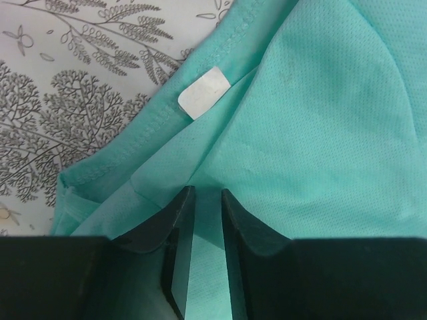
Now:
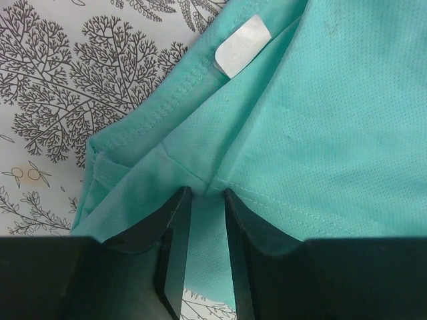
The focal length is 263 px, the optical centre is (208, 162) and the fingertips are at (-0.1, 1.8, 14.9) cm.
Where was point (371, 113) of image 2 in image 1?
[325, 152]
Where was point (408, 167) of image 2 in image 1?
[360, 200]
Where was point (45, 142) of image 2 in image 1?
[14, 183]
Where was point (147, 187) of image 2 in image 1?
[117, 220]
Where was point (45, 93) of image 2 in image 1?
[15, 138]
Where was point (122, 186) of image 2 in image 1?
[93, 218]
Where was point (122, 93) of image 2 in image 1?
[90, 139]
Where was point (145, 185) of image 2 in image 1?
[115, 218]
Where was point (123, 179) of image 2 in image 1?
[93, 213]
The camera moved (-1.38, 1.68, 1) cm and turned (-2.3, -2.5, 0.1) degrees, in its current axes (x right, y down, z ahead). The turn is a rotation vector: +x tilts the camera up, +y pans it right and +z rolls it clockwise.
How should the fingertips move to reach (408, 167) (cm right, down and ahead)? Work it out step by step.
Same point in image 1: (360, 200)
Lens distortion: small
Corrected for the turn = (360, 200) rotated by (2.3, 2.5, -0.1) degrees = (375, 190)
Disparity in x = 375 - 408 = -33 px
Pixels from centre = 375 - 208 = 167 px
Depth = (focal length × move right - pixels from centre × move ahead) / disparity = (263 × (-1.38) - 167 × 1) / (-33) = (-362.94 - 167) / (-33) = -529.94 / (-33) = 16.1 cm
Right of the camera ≈ 12.5 cm
Down from the camera ≈ 0.3 cm
From the fingertips = (right, down, depth) - fingertips = (12.5, 0.3, 16.1) - (-0.1, 1.8, 14.9) = (12.6, -1.5, 1.2) cm
Is that point where the fingertips would close? no
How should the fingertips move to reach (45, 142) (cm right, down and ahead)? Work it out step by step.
Same point in image 1: (14, 183)
Lens distortion: small
Corrected for the turn = (14, 183) rotated by (2.3, 2.5, -0.1) degrees = (32, 172)
Disparity in y = 172 - 142 = 30 px
Pixels from centre = 172 - 162 = 10 px
Depth = (focal length × move down - pixels from centre × move ahead) / disparity = (263 × 1.68 - 10 × 1) / 30 = (441.84 - 10) / 30 = 431.84 / 30 = 14.4 cm
Right of the camera ≈ -9.1 cm
Down from the camera ≈ -1.1 cm
From the fingertips = (right, down, depth) - fingertips = (-9.1, -1.1, 14.4) - (-0.1, 1.8, 14.9) = (-9.0, -2.9, -0.5) cm
Is that point where the fingertips would close? no
